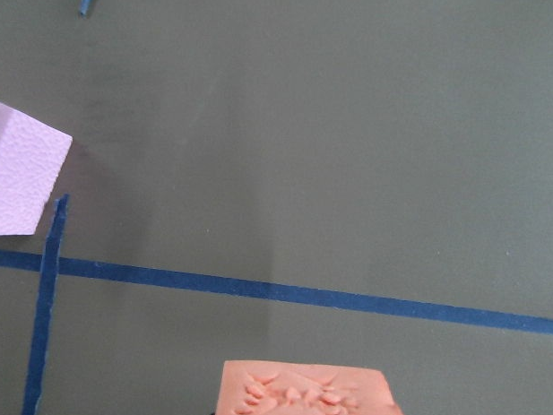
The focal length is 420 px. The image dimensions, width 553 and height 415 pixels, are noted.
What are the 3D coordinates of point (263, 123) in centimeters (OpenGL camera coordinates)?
(-0.7, 5.0, -24.7)

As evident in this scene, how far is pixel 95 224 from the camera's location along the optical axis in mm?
240

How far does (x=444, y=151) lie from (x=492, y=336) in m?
0.115

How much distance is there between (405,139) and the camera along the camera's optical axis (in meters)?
0.251

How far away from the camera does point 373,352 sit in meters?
0.245

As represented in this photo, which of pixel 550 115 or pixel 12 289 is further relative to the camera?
pixel 550 115

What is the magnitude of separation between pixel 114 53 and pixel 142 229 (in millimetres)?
105

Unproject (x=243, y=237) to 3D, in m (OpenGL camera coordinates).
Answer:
(-0.019, -0.017, -0.244)

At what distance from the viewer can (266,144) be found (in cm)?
24.7

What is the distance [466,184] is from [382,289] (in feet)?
0.269

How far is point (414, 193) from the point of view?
250 mm

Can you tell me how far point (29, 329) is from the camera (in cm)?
23.6

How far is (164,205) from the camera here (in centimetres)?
24.2

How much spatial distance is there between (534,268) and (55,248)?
0.284 meters

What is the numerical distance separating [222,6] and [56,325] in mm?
209

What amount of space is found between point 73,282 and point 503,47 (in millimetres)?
293

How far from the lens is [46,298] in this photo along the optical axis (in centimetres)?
23.7

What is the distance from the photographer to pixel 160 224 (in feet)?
0.793

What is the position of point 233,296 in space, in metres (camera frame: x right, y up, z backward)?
(-0.025, -0.052, -0.242)
